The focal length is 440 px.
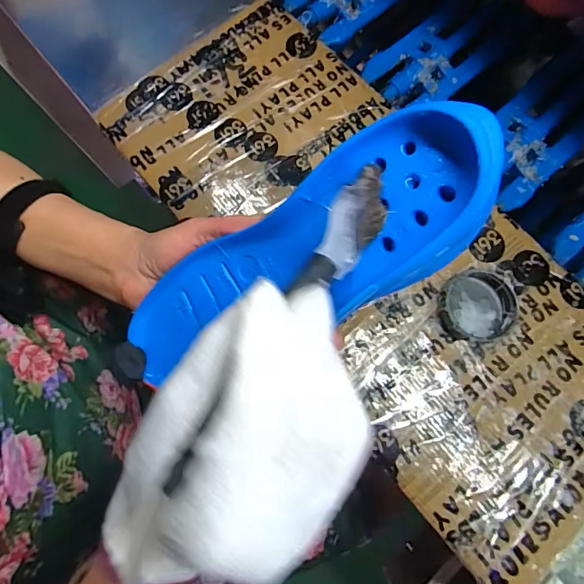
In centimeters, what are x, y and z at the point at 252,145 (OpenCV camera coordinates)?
(-4.2, -15.3, 43.1)

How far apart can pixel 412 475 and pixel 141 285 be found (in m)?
0.266

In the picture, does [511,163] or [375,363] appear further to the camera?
[511,163]

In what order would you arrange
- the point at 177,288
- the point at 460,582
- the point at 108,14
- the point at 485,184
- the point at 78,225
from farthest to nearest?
the point at 108,14 → the point at 460,582 → the point at 78,225 → the point at 177,288 → the point at 485,184

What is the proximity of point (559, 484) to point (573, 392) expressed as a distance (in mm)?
75

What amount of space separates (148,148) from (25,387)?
244 mm

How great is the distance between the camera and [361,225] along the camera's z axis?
0.723 ft

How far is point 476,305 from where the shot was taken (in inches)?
15.91

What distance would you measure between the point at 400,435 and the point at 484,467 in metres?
0.070

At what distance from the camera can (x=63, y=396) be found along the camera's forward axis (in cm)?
34.2

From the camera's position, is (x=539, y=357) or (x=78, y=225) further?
(x=539, y=357)

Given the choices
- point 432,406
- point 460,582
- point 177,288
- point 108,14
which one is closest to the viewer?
point 177,288

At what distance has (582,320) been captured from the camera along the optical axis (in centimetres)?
40.6

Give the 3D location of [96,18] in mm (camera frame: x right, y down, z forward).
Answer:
(-314, -440, 637)

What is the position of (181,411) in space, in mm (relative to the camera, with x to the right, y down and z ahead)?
(-46, 47, 185)

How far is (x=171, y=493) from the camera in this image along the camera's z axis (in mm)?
170

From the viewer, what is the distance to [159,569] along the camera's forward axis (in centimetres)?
21.8

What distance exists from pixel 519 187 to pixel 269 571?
44.3cm

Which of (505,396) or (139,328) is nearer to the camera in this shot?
(139,328)

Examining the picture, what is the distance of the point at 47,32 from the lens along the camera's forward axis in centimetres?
66.3

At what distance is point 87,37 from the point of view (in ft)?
2.254

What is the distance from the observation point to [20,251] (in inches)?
12.75

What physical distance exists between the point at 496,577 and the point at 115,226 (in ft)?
1.303
